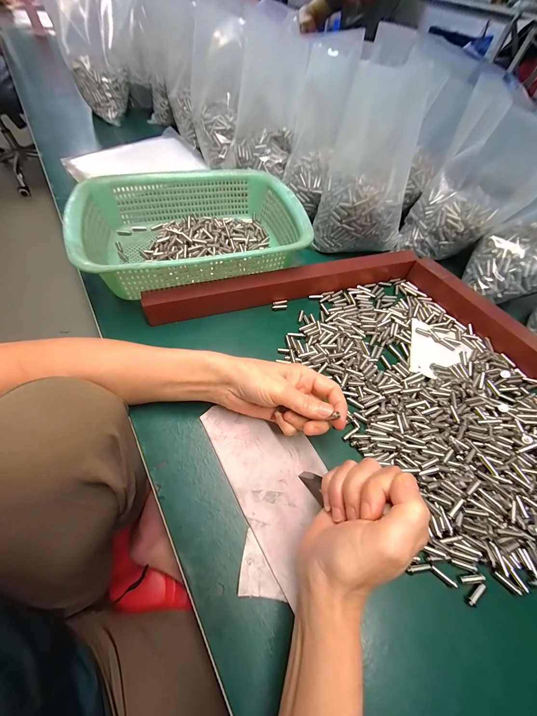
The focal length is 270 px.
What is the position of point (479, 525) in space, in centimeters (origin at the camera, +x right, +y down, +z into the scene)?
(18.6, 14.8, 23.7)

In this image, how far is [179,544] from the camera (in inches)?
8.85

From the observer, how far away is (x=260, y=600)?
0.210 meters

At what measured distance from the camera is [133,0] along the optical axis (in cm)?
58.8

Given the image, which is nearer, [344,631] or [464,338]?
[344,631]

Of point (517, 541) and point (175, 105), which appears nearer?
point (517, 541)

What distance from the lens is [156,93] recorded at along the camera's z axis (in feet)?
2.118

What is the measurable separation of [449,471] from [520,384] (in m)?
0.168

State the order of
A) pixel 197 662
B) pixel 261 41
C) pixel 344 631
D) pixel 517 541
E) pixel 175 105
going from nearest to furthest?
pixel 344 631 → pixel 517 541 → pixel 197 662 → pixel 261 41 → pixel 175 105

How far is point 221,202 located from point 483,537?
55.4 cm

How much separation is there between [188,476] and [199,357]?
11.3 centimetres

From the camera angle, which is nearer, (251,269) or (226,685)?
(226,685)

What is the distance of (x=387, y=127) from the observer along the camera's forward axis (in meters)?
0.372

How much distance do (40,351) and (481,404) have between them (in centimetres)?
46.8

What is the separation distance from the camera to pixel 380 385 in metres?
0.311

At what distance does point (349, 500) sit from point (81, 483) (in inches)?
7.43

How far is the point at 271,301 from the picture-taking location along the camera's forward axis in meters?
0.382

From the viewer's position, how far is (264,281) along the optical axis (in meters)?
0.358

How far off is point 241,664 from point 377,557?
0.142 meters

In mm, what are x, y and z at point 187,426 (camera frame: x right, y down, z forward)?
(-85, 72, 281)

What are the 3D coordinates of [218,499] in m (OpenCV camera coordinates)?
(-0.046, 0.130, 0.246)

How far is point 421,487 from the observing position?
0.826 feet

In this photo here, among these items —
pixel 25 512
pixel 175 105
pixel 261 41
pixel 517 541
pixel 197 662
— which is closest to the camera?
pixel 25 512
